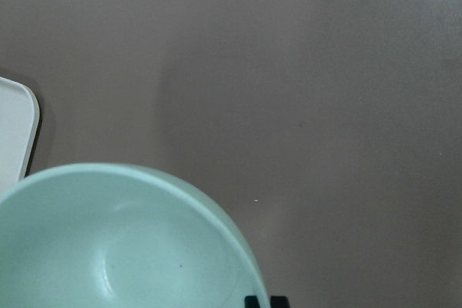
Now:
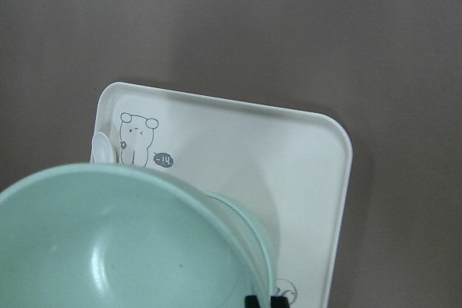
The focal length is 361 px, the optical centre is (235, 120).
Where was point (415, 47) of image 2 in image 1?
[91, 39]
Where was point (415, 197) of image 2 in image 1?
[75, 157]
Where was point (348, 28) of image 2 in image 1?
[55, 17]
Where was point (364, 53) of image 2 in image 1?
[62, 39]
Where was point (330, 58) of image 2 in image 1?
[41, 39]
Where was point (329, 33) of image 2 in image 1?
[43, 19]
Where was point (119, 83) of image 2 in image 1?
out of view
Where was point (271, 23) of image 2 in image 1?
[8, 4]
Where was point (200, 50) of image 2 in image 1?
out of view
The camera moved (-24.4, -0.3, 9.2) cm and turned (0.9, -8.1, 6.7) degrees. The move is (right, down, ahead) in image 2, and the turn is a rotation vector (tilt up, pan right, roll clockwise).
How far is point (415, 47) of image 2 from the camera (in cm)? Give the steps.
Same point in image 1: (91, 39)
Lens distortion: small
Without the rotation = (91, 39) rotated by (-0.9, 8.1, -6.7) degrees = (140, 62)
Shift in x = 140 - 415 = -275 px
Pixels from centre = 140 - 235 = -95 px
Depth = (focal length * move right - pixels from centre * move ahead) / shift = (361 * (-24.4) - (-95) * 9.2) / (-275) = (-8808.4 - (-874)) / (-275) = -7934.4 / (-275) = 28.9 cm
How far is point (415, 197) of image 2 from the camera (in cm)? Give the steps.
Same point in image 1: (75, 157)
Lens distortion: small
Without the rotation = (75, 157) rotated by (-0.9, 8.1, -6.7) degrees = (138, 175)
Shift in x = 138 - 415 = -277 px
Pixels from centre = 138 - 235 = -97 px
Depth = (focal length * move right - pixels from centre * move ahead) / shift = (361 * (-24.4) - (-97) * 9.2) / (-277) = (-8808.4 - (-892.4)) / (-277) = -7916 / (-277) = 28.6 cm
